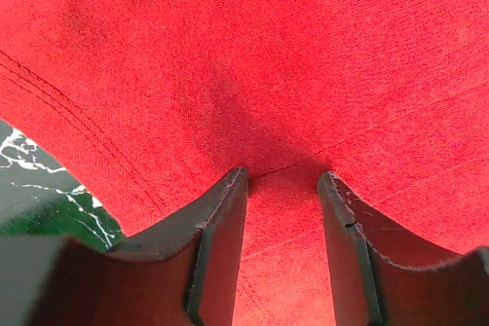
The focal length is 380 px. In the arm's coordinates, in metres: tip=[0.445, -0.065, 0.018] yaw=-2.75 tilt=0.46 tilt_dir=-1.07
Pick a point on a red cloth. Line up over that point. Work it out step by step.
Red cloth: at (400, 43)
Going straight down, the gripper lands at: (283, 180)
Gap right in the image ≈ 0.038 m
Gap up in the image ≈ 0.056 m
Image right, in the arm's axes = (cos(yaw), sin(yaw)) = (cos(-2.75), sin(-2.75)) = (-0.924, -0.382)
Image up, in the arm's axes = (-sin(yaw), cos(yaw)) = (0.382, -0.924)
Move = gap right × image right + gap up × image up = 0.038 × (-0.924, -0.382) + 0.056 × (0.382, -0.924) = (-0.014, -0.066) m
Goal = tip + move = (0.445, -0.065) + (-0.014, -0.066) = (0.431, -0.131) m
Length of the move = √((-0.014)² + (-0.066)²) = 0.067 m
Lined up to begin with (within 0.02 m)? 0.067 ≥ 0.02, so no
